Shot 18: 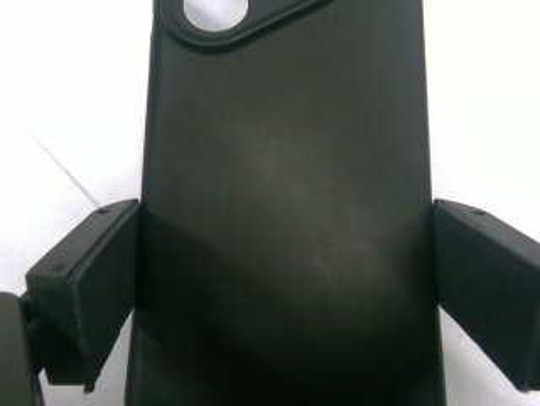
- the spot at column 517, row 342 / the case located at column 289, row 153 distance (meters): 0.056
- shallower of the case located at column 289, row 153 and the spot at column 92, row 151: case located at column 289, row 153
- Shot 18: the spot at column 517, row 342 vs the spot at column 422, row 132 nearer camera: spot at column 517, row 342
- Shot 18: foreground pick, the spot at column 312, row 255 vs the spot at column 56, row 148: spot at column 312, row 255
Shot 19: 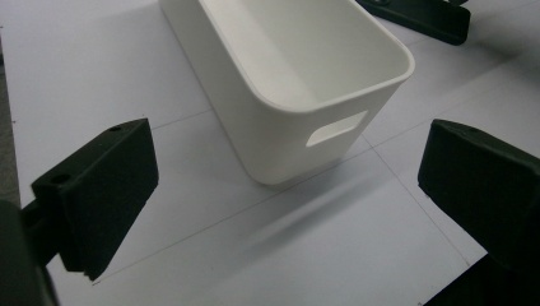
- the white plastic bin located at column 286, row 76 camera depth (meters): 0.263
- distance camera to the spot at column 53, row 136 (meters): 0.204
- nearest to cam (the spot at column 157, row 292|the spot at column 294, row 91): spot at column 157, row 292
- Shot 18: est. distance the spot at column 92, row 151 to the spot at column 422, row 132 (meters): 0.102
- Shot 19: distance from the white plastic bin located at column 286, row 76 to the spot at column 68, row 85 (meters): 0.191
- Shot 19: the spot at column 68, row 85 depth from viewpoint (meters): 0.232
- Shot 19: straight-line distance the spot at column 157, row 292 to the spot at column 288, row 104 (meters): 0.173
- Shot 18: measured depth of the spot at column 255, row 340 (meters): 0.079
